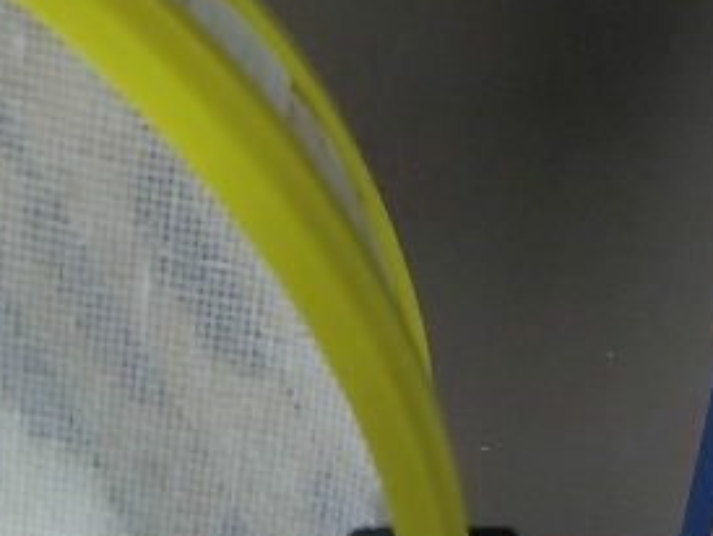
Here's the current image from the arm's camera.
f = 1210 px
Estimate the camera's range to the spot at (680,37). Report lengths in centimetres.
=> 32.8
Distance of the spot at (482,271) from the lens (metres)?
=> 0.359
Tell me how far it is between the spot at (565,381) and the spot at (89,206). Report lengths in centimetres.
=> 25.8
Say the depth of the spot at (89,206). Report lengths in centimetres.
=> 14.1
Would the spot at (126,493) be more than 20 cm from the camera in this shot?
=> No.
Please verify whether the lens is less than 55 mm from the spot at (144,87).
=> No.
